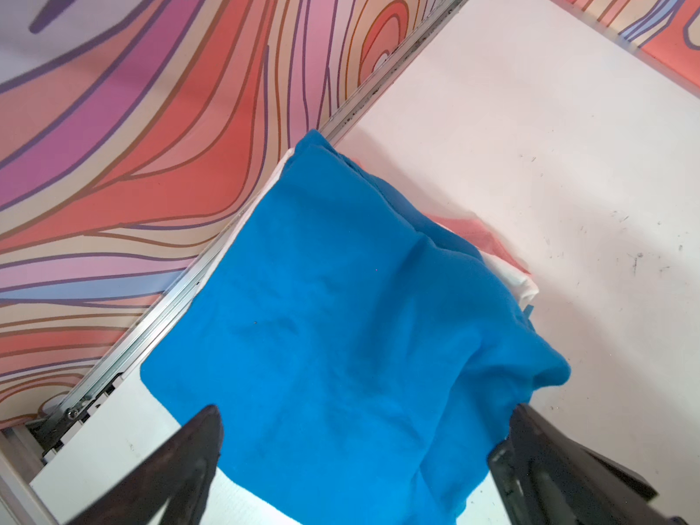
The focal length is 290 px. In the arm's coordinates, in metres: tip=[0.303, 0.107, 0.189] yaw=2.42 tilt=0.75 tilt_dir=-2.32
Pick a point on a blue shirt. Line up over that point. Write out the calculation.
Blue shirt: at (329, 295)
Spot straight below the gripper: (357, 388)
Offset right in the image ≈ -0.020 m
Offset up in the image ≈ 0.057 m
Image right, in the arm's axes = (cos(yaw), sin(yaw)) = (cos(2.42), sin(2.42)) = (-0.751, 0.661)
Image up, in the arm's axes = (-sin(yaw), cos(yaw)) = (-0.661, -0.751)
Move = offset right * image right + offset up * image up = -0.020 * (-0.751, 0.661) + 0.057 * (-0.661, -0.751) = (-0.023, -0.056) m
New position = tip + move = (0.303, 0.107) + (-0.023, -0.056) = (0.280, 0.051) m
Distance to move = sqrt((-0.023)^2 + (-0.056)^2) = 0.061 m
Lined up before moving (within 0.02 m)? 0.061 >= 0.02, so no
